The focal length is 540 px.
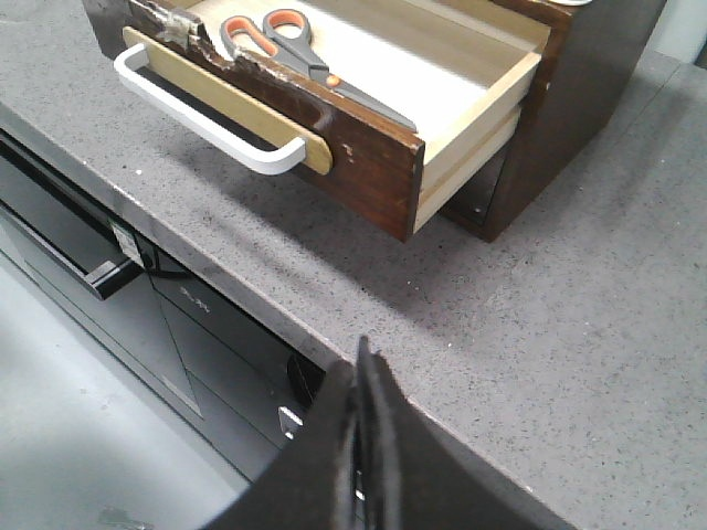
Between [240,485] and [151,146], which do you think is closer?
[151,146]

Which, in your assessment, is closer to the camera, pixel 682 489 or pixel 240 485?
pixel 682 489

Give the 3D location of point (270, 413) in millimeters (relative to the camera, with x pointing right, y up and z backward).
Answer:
(-103, -209, -705)

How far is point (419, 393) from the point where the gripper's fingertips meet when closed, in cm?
28.7

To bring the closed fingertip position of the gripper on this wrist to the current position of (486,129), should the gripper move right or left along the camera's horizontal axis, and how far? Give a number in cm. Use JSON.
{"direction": "right", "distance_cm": 8.4}

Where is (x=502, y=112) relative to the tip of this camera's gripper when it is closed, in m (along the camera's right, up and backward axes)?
(0.095, 0.122, -0.234)

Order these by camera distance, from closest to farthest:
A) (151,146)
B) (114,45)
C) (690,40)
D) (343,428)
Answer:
(343,428), (114,45), (151,146), (690,40)

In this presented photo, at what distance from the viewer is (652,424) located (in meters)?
0.383

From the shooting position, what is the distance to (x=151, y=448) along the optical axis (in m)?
1.174

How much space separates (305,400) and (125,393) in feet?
2.735

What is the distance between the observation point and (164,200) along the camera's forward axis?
0.502 metres

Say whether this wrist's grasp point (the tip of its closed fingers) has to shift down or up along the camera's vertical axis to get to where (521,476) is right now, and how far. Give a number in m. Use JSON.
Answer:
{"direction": "down", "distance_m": 0.114}

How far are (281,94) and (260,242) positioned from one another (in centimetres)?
17.0

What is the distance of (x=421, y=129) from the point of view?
39.2cm

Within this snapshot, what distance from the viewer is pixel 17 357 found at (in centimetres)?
130.1

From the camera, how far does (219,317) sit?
59.2cm

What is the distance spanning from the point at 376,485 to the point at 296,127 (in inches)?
11.26

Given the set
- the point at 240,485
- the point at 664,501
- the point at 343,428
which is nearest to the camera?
the point at 343,428

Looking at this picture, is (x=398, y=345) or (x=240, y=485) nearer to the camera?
(x=398, y=345)

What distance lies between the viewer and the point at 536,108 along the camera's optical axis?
0.376 m

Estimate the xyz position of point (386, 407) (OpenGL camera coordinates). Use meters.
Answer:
(0.006, -0.026, -0.090)

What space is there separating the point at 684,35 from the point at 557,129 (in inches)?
15.74

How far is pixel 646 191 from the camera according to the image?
1.773 ft

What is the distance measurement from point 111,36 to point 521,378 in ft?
1.343

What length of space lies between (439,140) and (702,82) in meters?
0.548

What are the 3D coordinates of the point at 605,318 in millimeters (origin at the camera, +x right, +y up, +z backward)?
(205, -53, -439)

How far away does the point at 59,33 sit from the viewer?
675 millimetres
